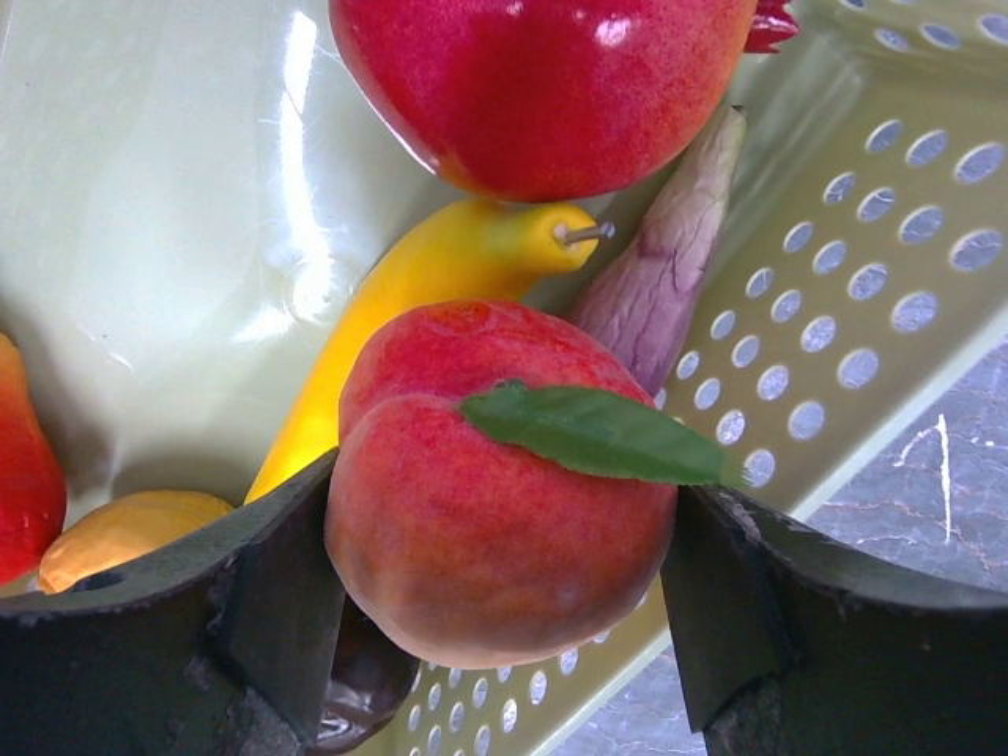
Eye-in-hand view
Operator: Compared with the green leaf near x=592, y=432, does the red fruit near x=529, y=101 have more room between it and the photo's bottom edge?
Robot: Yes
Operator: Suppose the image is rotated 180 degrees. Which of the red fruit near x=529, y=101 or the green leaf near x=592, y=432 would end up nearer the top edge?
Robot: The green leaf
